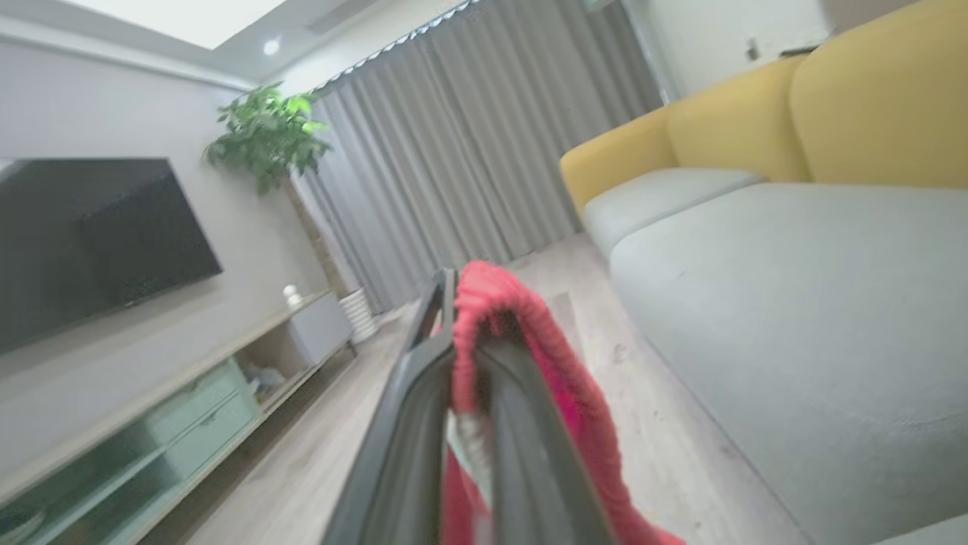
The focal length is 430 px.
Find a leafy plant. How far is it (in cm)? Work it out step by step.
Position in the image: (269, 146)
Opposite edges: (211, 163), (311, 118)
Span in the image = √((311 − 211)² + (163 − 118)²) = 110 px
Real span ≈ 73.3 cm
Distance = focal length × real span ÷ span in the image = 430 × 73.3 ÷ 110 = 286.5 cm
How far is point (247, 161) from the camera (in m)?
2.887
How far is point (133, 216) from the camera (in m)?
2.032
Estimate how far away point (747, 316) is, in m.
0.666
